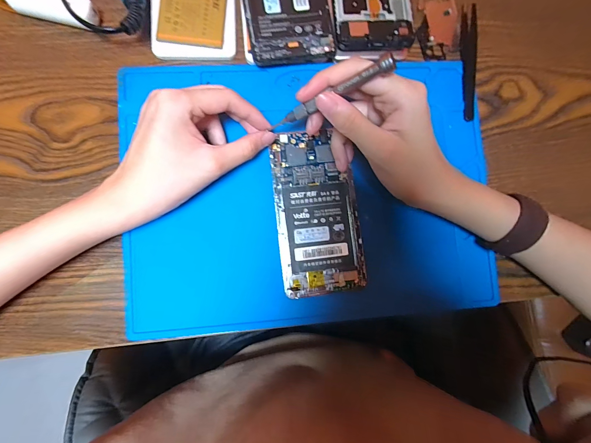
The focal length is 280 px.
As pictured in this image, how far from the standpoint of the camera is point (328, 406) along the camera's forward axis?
0.298 metres

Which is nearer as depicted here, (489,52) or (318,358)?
(489,52)

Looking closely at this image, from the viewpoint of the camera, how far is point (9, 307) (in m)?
0.226

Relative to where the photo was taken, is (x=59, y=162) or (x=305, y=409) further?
(x=305, y=409)

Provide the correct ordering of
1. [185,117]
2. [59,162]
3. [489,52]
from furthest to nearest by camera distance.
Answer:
[489,52] > [59,162] > [185,117]

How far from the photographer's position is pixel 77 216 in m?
0.191

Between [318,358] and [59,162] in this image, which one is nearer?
[59,162]

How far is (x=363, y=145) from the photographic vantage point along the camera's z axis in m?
0.193

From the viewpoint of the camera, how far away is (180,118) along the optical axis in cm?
18.6

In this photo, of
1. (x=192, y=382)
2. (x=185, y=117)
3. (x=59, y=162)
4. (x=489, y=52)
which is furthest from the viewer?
(x=192, y=382)

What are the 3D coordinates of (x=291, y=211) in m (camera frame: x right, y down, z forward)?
(-0.004, -0.009, 0.242)

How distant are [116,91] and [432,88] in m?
0.284

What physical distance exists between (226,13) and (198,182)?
160mm

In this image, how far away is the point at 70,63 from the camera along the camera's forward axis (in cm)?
24.2

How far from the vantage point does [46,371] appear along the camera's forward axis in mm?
941

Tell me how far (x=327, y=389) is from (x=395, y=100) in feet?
0.988

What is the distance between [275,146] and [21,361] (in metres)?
1.203

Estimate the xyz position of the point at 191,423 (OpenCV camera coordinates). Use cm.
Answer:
(-10.7, 20.9, 29.3)

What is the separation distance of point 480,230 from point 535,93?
16.3 cm

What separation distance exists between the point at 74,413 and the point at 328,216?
0.473 metres

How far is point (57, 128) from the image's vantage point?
0.779 feet

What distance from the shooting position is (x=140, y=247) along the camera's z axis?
0.768 ft

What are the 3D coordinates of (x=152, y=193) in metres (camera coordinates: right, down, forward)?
(-0.098, -0.019, 0.194)
